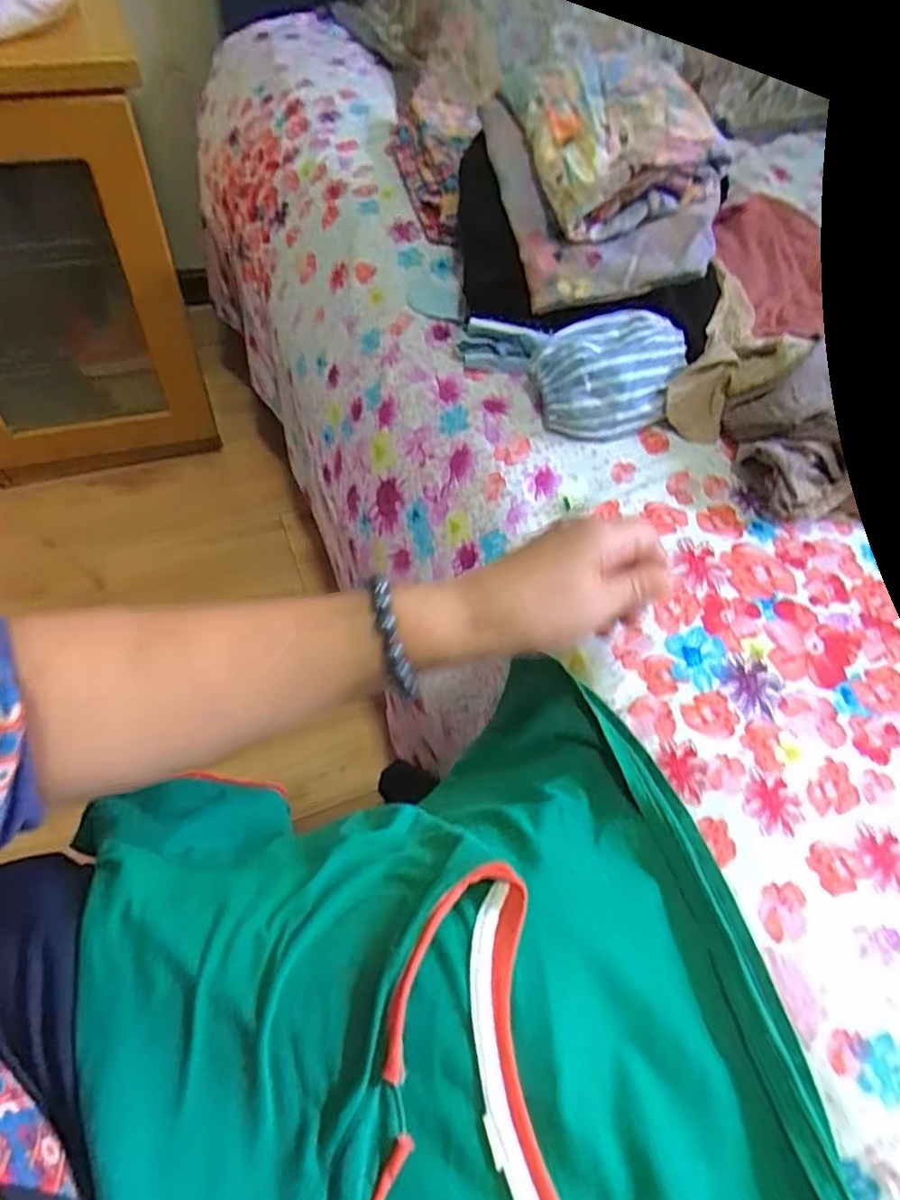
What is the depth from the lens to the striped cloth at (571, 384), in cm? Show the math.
Opposite edges: (461, 360), (687, 349)
Real size across the line of sight ≈ 18.4 cm
Apparent size = √((687 - 461)² + (360 - 349)²) = 226 px
Focal length ≈ 660 px
Distance from the camera = focal length × real size / apparent size = 660 × 18.4 / 226 = 53.7 cm
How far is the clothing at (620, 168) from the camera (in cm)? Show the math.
Opposite edges: (569, 55), (638, 297)
Real size across the line of sight ≈ 20.8 cm
Apparent size = √((638 - 569)² + (297 - 55)²) = 252 px
Distance from the camera = focal length × real size / apparent size = 660 × 20.8 / 252 = 54.5 cm
